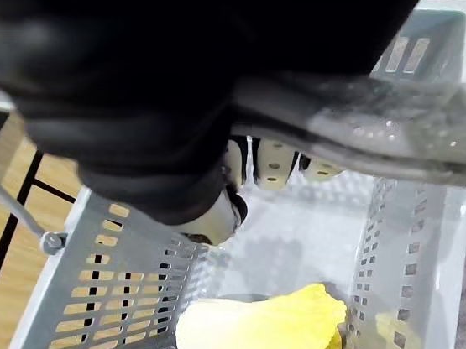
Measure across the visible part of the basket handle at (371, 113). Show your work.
Actual span: about 2.3 cm
Edge pixels: (368, 173), (374, 76)
Span in the image = sqrt((374 - 368)^2 + (173 - 76)^2) = 97 px
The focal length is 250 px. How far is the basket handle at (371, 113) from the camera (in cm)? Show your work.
Depth = focal length * actual span / span in the image = 250 * 2.3 / 97 = 5.9 cm
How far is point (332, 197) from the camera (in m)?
0.33
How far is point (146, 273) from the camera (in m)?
0.29
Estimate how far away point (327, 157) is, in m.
0.07
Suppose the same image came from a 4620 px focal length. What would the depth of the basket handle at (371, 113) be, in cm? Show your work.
Depth = focal length * actual span / span in the image = 4620 * 2.3 / 97 = 109.5 cm
